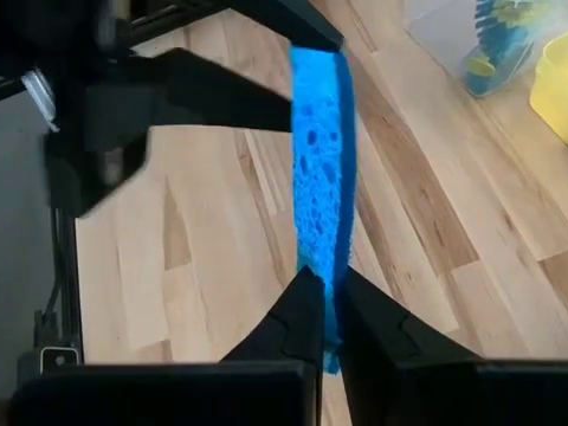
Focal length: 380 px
Looking at this photo, what's the depth of pixel column 36, row 367? Give it in cm. ~34.4 cm
Of pixel column 116, row 204 and pixel column 121, row 175, which lies nearer to the camera? pixel column 121, row 175
Of the two, pixel column 120, row 94 and pixel column 566, row 353, which is closest to the camera? pixel column 120, row 94
